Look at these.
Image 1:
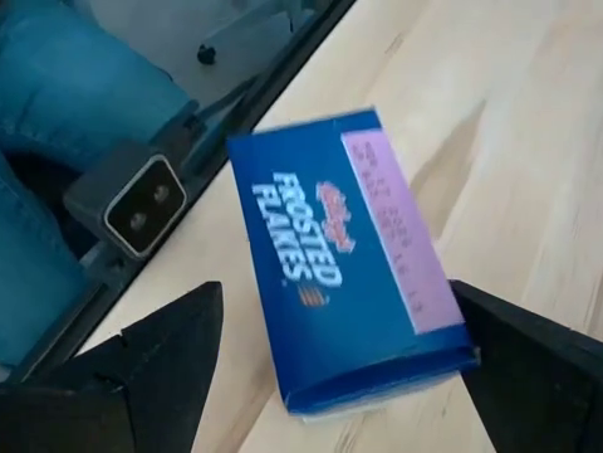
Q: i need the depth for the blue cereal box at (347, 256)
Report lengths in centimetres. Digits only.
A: 9.2
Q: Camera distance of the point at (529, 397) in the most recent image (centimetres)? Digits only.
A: 7.2
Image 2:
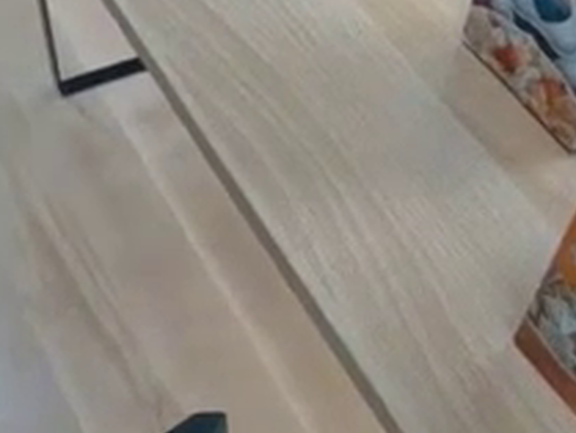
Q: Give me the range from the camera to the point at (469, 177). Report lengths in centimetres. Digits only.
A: 32.1
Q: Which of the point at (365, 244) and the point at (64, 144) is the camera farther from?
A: point at (64, 144)
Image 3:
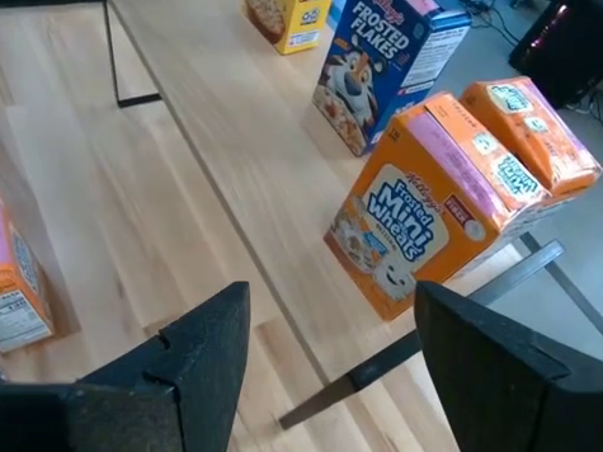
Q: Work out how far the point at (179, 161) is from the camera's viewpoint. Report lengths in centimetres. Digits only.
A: 47.1
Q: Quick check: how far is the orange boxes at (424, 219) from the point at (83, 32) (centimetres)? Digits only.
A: 55.3
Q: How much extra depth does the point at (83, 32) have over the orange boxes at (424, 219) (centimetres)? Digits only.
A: 34.9
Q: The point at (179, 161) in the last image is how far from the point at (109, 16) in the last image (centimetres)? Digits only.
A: 26.9
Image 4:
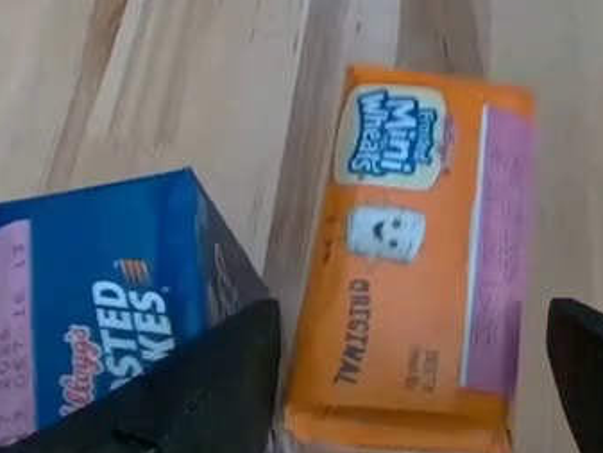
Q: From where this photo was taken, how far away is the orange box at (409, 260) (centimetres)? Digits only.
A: 10.0
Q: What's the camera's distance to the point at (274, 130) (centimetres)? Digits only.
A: 25.8
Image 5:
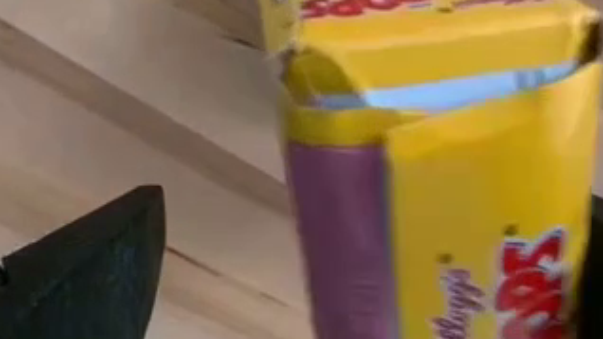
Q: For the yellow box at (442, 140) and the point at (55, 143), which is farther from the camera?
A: point at (55, 143)
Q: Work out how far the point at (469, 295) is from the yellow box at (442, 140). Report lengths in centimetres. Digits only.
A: 2.4
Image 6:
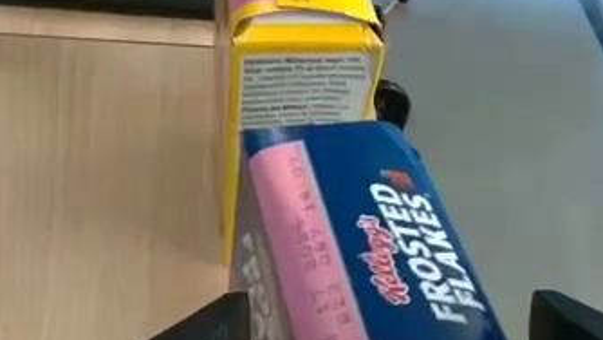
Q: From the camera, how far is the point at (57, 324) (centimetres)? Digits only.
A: 21.8
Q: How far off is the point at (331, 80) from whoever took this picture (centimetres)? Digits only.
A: 16.2
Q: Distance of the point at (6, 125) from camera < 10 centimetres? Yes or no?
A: No.
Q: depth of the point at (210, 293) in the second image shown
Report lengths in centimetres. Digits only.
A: 45.7
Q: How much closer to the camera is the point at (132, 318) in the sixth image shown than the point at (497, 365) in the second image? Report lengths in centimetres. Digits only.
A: 5.1
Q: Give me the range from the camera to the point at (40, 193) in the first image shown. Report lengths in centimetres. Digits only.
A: 61.5
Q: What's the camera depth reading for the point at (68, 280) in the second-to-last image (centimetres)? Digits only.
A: 7.4
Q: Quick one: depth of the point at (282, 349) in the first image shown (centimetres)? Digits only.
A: 8.7
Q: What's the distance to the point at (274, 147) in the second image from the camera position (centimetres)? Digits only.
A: 32.4
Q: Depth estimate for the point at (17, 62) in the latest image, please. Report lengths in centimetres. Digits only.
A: 29.3
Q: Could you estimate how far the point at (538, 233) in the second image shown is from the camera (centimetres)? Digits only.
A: 30.7
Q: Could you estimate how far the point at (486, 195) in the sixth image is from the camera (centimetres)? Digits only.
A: 159.0
